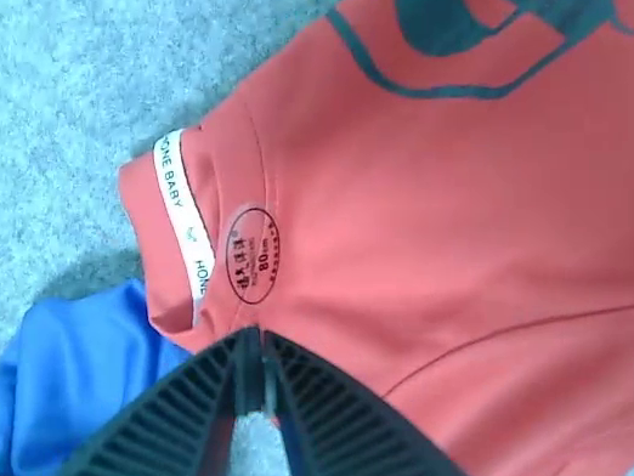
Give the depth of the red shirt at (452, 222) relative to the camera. ~7.4 in.
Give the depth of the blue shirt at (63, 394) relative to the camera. ~8.4 in.
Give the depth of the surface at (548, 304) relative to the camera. ~7.5 in.
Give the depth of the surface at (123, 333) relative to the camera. ~7.8 in.
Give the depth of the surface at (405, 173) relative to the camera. ~7.3 in.
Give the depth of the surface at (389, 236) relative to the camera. ~7.5 in.
